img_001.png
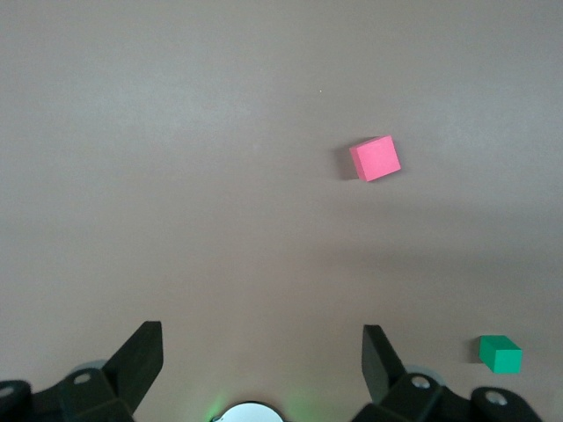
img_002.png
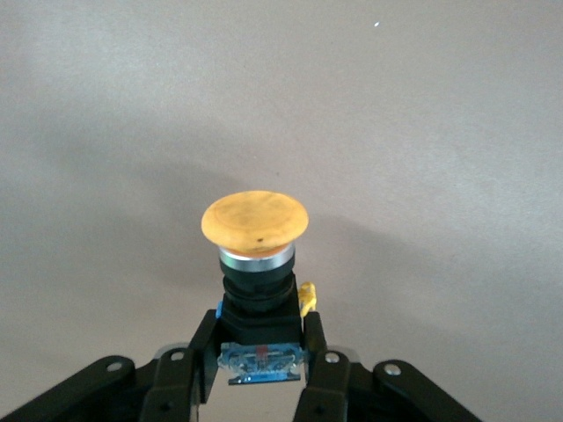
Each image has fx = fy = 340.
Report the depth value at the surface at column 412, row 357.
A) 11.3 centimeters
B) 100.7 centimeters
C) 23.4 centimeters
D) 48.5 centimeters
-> C
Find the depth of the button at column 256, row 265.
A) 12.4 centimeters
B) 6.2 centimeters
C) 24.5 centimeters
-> A
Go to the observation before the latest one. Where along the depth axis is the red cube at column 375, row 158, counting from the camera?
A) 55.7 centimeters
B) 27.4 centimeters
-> A
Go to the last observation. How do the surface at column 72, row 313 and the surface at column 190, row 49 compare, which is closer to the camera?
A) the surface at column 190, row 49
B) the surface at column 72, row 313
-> A
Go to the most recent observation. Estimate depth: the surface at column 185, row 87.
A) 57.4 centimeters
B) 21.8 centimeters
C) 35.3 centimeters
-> B
